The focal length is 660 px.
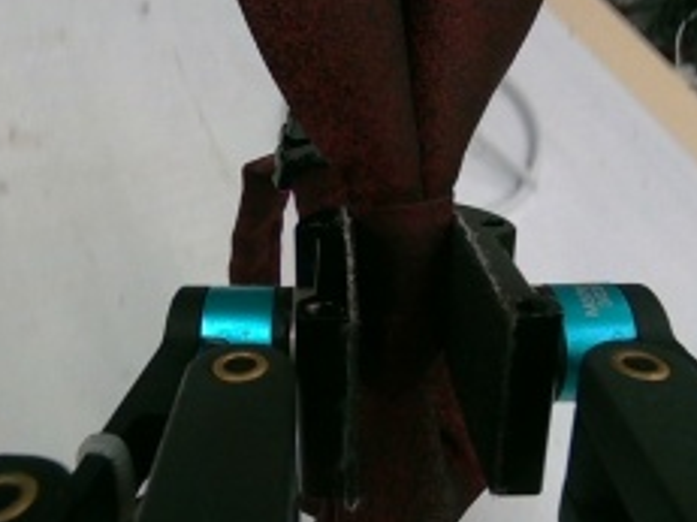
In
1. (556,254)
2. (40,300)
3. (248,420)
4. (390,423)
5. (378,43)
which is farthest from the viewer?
(556,254)

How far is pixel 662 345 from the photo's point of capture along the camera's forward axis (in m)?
0.079

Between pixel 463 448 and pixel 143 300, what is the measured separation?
18.4 cm

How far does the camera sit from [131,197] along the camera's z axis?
29.8 cm

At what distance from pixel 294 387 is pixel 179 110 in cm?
29.3

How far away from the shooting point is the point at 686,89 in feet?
1.376

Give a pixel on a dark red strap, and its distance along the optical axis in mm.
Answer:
[387,58], 86 mm

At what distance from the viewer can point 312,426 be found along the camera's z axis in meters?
0.083

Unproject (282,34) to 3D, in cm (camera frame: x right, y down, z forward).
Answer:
(-0.9, -2.9, 8.4)

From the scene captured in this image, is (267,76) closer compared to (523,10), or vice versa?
(523,10)

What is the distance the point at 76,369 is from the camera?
0.252 metres

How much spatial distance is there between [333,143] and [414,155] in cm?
1.2

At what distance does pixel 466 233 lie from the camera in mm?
96

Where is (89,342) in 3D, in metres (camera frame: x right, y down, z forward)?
(-0.103, 0.032, 0.258)

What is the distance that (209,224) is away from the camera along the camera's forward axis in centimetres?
29.7

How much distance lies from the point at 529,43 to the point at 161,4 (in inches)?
8.83

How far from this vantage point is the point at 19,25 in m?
0.349

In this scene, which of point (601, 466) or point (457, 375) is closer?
point (601, 466)
